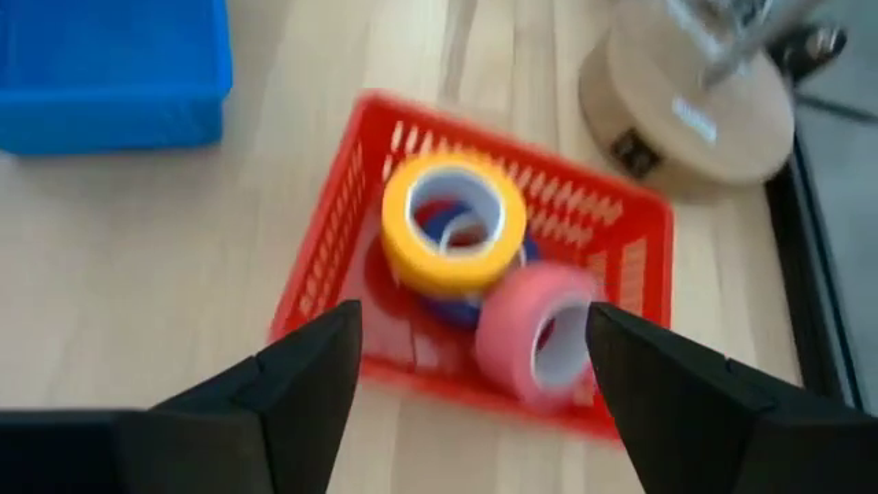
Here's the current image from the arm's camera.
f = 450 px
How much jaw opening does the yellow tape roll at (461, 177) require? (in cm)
I'd estimate 6.0 cm.
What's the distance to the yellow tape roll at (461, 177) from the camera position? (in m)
That's 0.192 m.
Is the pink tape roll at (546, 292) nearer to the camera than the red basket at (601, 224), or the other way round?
I'd say the pink tape roll.
